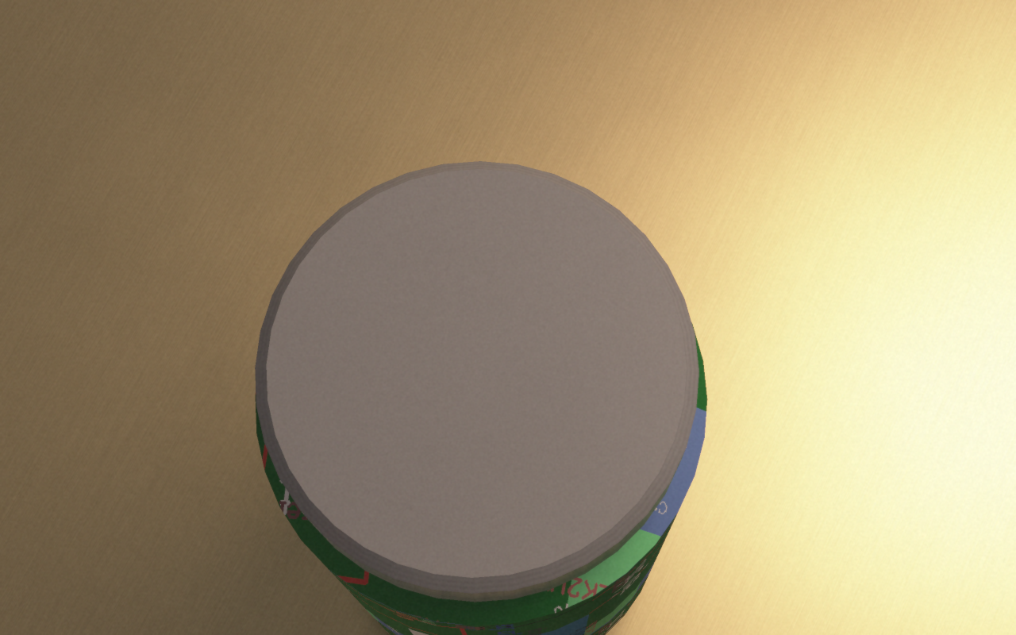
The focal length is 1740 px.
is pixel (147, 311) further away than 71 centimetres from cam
no
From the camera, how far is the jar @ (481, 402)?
25.4 centimetres
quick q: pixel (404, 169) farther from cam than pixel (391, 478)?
yes
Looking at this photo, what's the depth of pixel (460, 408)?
25.4 centimetres
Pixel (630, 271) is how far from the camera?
25.9 centimetres
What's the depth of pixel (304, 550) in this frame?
38.4 centimetres
